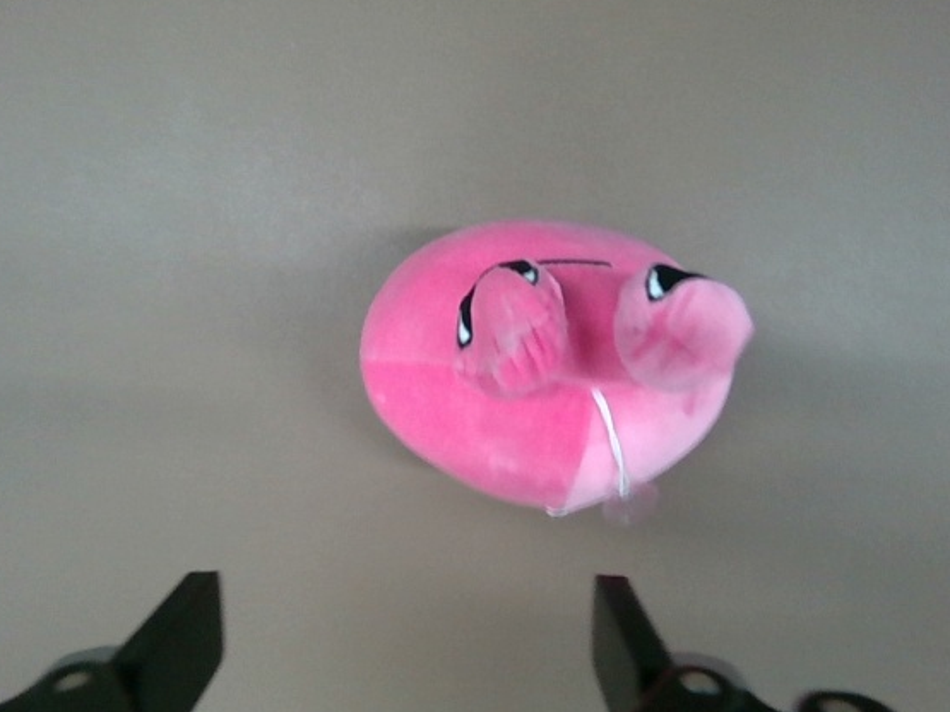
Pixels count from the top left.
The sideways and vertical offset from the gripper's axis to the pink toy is 4.5 cm right and 5.9 cm up.
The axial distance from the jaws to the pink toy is 7.0 cm.
